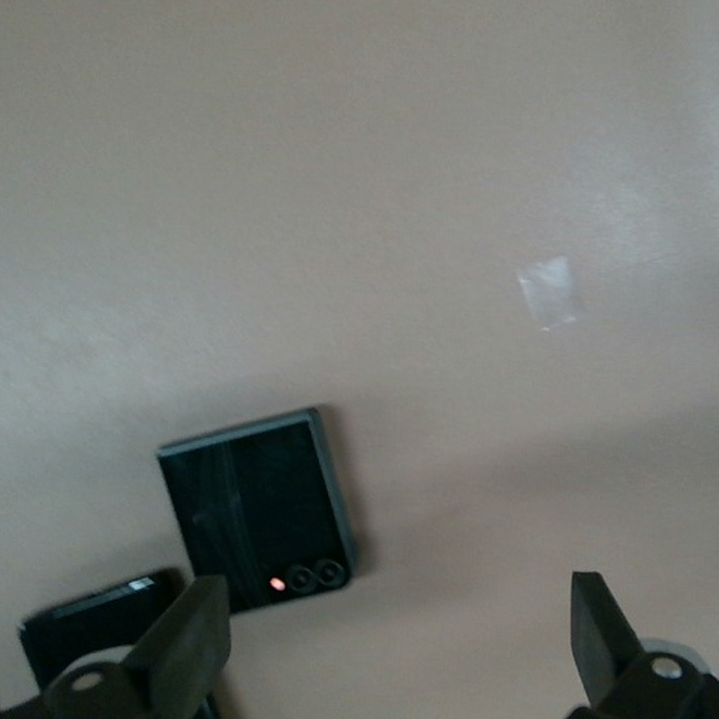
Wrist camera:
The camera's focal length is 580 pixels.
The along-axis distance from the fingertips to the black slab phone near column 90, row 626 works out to 3.8 inches.
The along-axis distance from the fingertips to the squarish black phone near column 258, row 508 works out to 3.7 inches.
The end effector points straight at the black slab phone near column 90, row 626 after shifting 6.0 inches to the left and 2.7 inches down.
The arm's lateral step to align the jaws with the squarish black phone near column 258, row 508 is 2.8 inches to the left.
